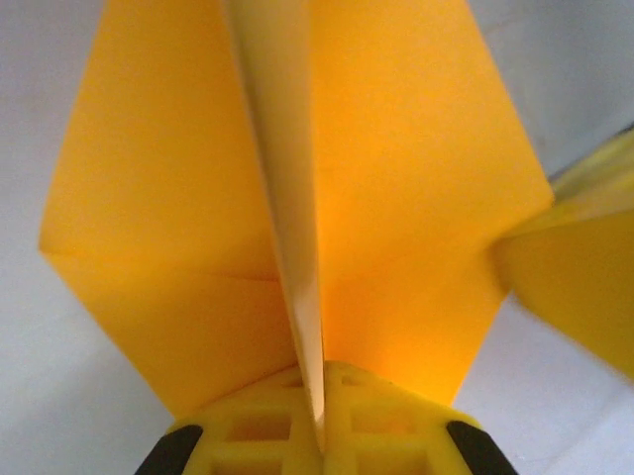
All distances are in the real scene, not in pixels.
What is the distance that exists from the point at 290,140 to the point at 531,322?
0.314 feet

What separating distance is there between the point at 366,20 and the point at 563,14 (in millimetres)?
61

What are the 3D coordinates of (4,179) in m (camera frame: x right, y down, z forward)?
(-0.059, -0.011, 0.072)

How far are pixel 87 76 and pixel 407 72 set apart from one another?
0.070m

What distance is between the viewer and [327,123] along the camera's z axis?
0.091 meters

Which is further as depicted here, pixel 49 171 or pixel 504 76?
pixel 504 76

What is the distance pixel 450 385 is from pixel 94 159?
110 millimetres

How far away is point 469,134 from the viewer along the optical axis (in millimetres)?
102

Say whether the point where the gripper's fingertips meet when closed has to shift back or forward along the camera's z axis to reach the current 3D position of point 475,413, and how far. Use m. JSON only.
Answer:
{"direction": "forward", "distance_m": 0.029}

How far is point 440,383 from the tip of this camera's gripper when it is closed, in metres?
0.041

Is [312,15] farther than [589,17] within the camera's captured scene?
No

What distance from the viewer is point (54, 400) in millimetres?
82

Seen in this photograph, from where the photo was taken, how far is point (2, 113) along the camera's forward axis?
7.0 cm

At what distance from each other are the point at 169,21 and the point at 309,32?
29 millimetres

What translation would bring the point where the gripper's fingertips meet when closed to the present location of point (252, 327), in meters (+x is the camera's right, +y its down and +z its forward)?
(-0.017, -0.014, -0.001)

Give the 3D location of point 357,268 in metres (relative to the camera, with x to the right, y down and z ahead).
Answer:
(0.010, 0.008, 0.098)

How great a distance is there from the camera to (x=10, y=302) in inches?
2.99

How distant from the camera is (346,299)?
0.323 feet

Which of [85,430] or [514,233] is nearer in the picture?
[85,430]

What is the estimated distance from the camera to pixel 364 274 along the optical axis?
0.099 m

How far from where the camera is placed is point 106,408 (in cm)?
8.6

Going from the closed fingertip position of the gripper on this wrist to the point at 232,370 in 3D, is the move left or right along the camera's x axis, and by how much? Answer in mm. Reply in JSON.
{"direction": "left", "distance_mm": 22}

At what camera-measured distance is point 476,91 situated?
0.101 m

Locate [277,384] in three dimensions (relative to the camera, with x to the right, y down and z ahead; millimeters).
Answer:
(-8, 30, 78)

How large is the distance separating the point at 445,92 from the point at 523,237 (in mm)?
44
